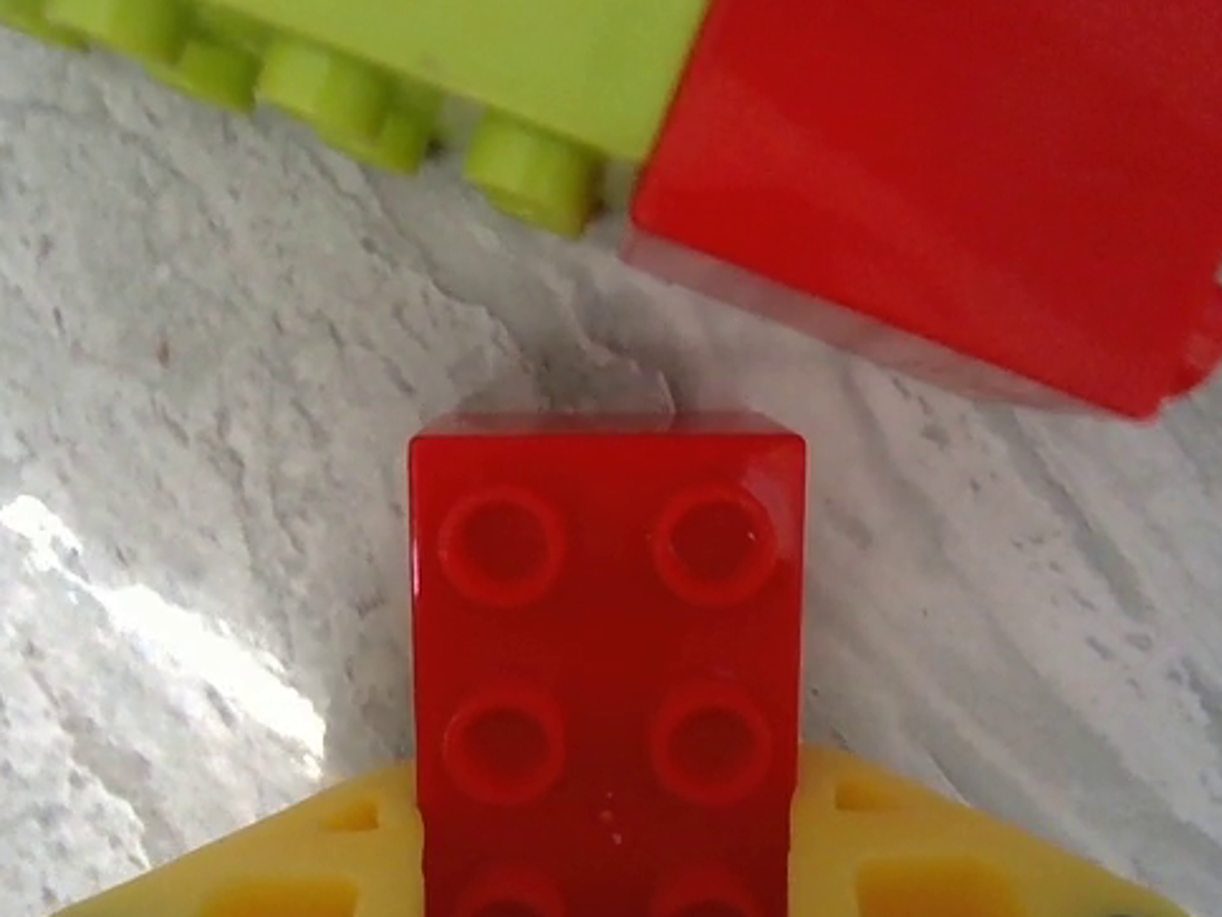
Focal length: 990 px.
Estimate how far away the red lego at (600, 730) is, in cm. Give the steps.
Physical size ~ 2.9 cm
Edge pixels: (417, 730), (796, 730)
Size in pixels = 796 - 417 = 379 px
Depth = focal length * physical size / size in pixels = 990 * 2.9 / 379 = 7.6 cm
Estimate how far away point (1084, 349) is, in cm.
6.6
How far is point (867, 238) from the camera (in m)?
0.07
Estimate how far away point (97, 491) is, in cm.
9.9
